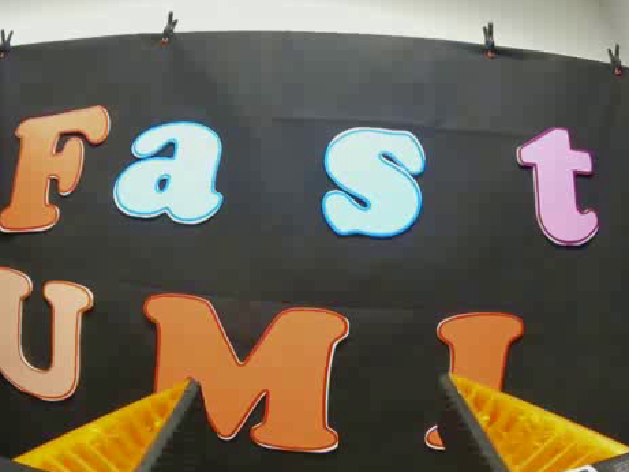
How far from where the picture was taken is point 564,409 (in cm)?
66.7

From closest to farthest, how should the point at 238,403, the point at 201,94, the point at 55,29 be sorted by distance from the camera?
1. the point at 238,403
2. the point at 201,94
3. the point at 55,29

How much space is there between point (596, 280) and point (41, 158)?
1.17 meters

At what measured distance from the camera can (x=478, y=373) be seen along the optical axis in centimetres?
69.3

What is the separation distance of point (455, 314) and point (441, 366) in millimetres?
103

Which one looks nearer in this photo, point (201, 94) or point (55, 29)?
point (201, 94)

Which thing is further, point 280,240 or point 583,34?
point 583,34

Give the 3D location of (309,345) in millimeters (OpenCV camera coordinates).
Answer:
(-9, 204, 703)

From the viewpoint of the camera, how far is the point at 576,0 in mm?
1873

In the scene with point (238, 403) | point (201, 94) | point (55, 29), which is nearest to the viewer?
point (238, 403)

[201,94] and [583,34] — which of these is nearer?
[201,94]

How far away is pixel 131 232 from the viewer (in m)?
0.77

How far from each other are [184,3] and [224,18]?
0.23 meters

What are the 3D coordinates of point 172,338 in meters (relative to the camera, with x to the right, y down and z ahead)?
(-0.235, 0.201, 0.705)

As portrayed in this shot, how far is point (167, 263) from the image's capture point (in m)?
0.75

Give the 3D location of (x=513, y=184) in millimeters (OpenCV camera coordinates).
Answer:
(380, -106, 790)

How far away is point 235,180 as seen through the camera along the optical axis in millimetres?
786

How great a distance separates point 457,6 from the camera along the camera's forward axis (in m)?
1.76

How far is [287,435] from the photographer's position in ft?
2.18

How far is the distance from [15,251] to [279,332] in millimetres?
570

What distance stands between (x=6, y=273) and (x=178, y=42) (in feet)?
2.28

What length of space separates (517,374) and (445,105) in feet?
1.99

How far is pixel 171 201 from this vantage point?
30.53 inches
